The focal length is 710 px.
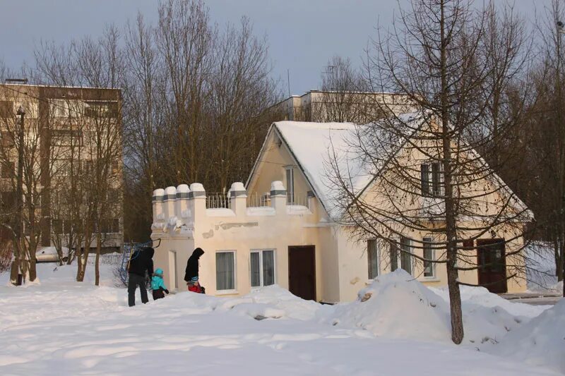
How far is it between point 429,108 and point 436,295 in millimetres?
4137

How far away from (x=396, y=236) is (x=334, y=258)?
369 cm

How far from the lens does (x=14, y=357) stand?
384 inches

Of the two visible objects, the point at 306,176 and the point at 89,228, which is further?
the point at 89,228

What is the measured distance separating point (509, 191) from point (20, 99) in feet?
88.7

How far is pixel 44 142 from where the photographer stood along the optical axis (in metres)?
34.2

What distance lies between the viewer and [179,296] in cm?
1641

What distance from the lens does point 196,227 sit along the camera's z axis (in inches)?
966

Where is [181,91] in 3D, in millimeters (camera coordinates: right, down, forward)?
(-5694, -5474, 40438)

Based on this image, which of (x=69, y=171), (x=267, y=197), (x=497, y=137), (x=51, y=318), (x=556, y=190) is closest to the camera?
(x=497, y=137)

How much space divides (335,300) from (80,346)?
52.0ft

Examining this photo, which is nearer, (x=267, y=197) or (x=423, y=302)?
(x=423, y=302)

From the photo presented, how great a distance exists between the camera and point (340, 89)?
54438 mm

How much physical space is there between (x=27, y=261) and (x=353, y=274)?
16558mm

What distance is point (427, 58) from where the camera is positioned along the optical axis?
13.4m

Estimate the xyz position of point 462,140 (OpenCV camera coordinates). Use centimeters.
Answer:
(342, -90, 1359)

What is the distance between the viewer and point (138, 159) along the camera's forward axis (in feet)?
139

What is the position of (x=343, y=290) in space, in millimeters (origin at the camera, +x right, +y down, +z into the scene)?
(2157, 3616, 25234)

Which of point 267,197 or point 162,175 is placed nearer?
point 267,197

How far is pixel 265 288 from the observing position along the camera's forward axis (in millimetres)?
17672

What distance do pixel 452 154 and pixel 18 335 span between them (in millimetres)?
8741

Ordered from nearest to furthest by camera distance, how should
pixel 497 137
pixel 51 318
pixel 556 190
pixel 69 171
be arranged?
1. pixel 497 137
2. pixel 51 318
3. pixel 556 190
4. pixel 69 171

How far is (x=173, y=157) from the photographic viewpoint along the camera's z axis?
40812 millimetres
